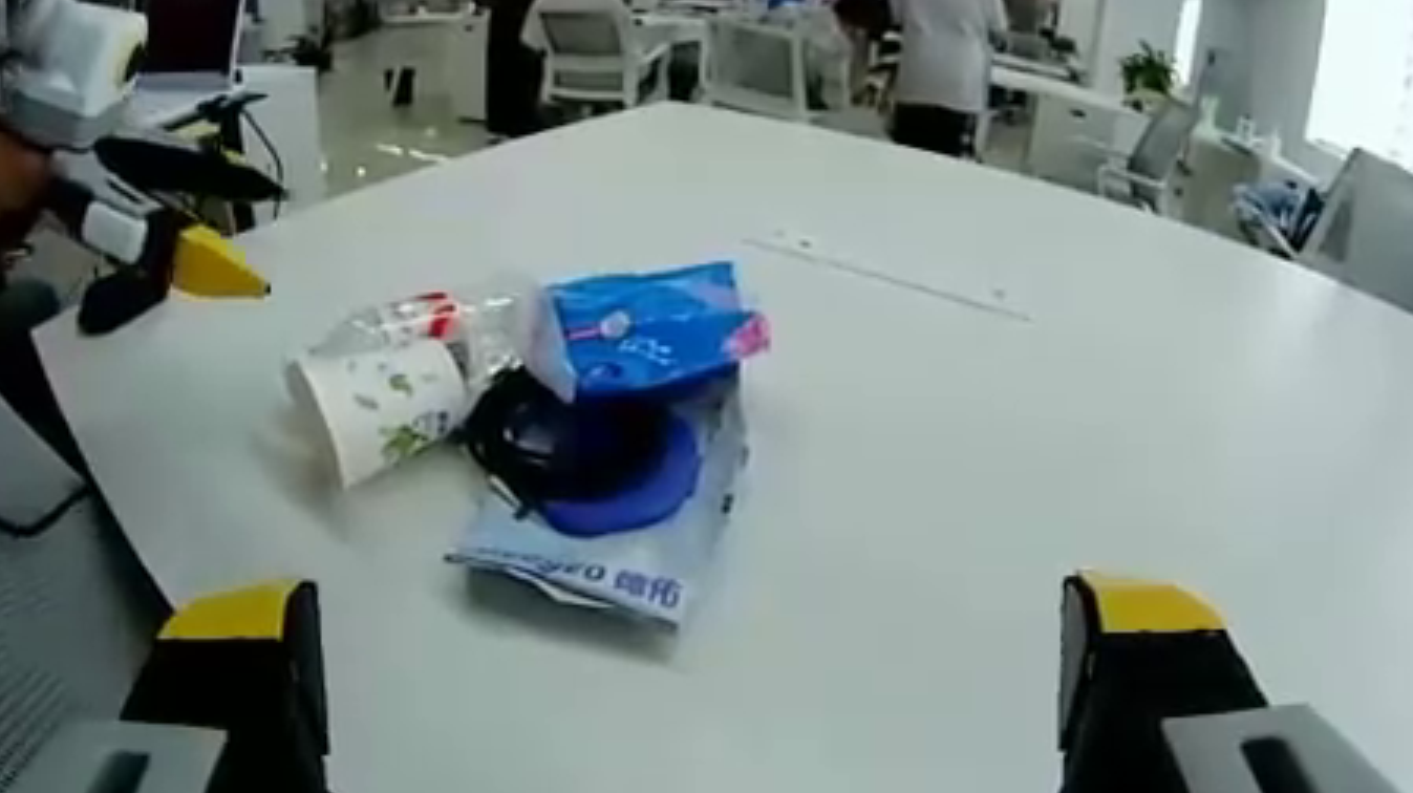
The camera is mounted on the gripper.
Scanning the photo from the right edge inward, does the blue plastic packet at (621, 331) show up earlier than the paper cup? yes
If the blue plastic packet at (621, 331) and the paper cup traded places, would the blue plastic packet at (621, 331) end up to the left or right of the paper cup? left
